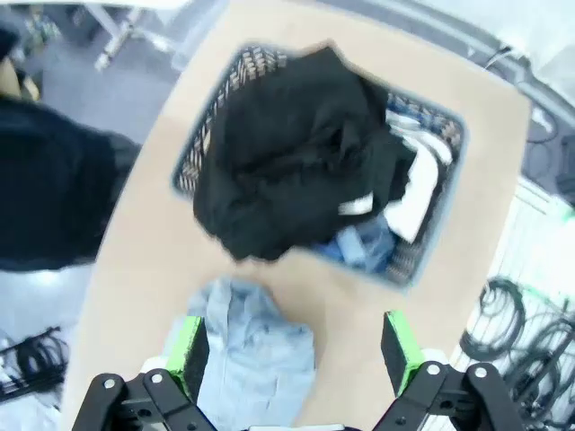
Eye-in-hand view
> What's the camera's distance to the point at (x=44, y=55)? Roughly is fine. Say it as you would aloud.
One hundred sixty-six centimetres.
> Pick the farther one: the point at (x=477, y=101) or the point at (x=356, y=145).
The point at (x=477, y=101).
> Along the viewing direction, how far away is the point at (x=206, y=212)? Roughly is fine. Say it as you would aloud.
Twenty-eight centimetres.
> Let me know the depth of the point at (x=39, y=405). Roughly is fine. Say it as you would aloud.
One hundred twenty-five centimetres.
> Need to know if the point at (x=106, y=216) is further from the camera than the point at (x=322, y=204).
Yep.
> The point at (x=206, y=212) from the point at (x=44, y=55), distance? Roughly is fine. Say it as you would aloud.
Two hundred forty-six centimetres.
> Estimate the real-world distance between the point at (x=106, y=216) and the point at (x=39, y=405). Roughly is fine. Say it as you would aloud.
One hundred sixty-three centimetres.
